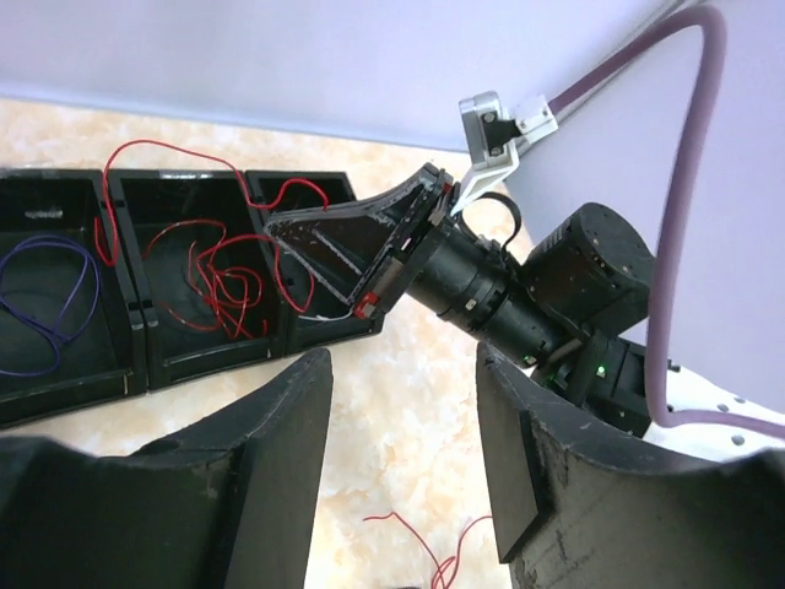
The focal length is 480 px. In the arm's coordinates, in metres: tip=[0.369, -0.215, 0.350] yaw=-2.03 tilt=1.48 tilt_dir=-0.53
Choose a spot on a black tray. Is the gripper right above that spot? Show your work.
Black tray: at (31, 214)
Going straight down, the gripper lands at: (182, 509)
Offset right in the image ≈ -0.176 m
Offset up in the image ≈ 0.201 m
Image right, in the arm's axes = (cos(yaw), sin(yaw)) = (cos(-2.03), sin(-2.03)) = (-0.443, -0.896)
Image up, in the arm's axes = (-sin(yaw), cos(yaw)) = (0.896, -0.443)
Move = offset right · image right + offset up · image up = -0.176 · (-0.443, -0.896) + 0.201 · (0.896, -0.443) = (0.258, 0.069) m
Target = tip + move = (0.369, -0.215) + (0.258, 0.069) = (0.627, -0.146) m
Distance to move = √(0.258² + 0.069²) = 0.267 m
Lined up (within 0.02 m)? 0.267 ≥ 0.02, so no
